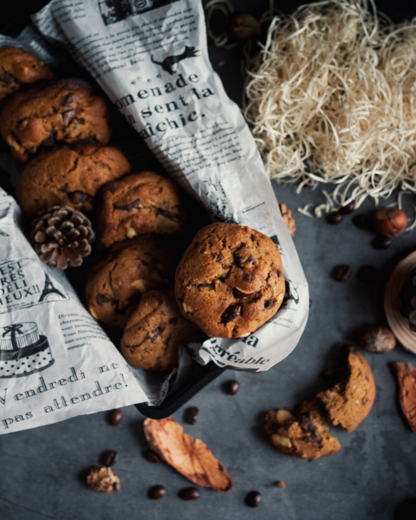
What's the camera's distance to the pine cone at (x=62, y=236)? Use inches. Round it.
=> 15
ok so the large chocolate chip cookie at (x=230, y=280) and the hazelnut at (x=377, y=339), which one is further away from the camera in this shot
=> hazelnut
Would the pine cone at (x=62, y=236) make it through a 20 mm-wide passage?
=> No.
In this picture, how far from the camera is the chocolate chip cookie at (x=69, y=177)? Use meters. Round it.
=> 0.39
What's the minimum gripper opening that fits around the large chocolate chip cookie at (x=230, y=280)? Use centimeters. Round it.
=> 6
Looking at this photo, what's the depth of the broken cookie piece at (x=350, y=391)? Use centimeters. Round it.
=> 44
